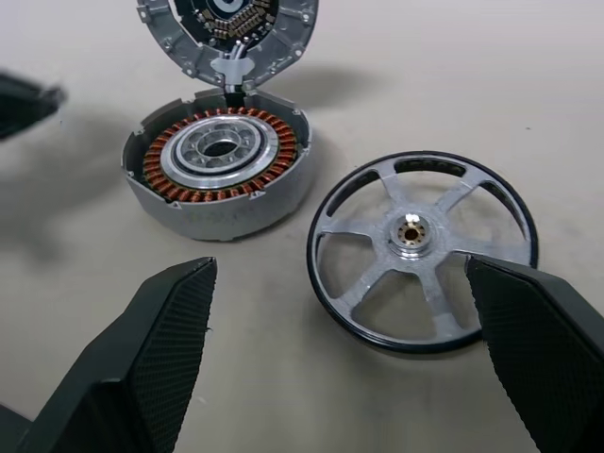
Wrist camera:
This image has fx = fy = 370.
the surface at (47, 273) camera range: 0.176 m
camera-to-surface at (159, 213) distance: 0.171 m
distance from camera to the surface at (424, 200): 0.188 m
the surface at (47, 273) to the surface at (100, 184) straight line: 0.060 m
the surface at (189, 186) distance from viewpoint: 0.173 m
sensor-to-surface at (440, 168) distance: 0.160 m
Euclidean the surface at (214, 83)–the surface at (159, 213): 0.088 m
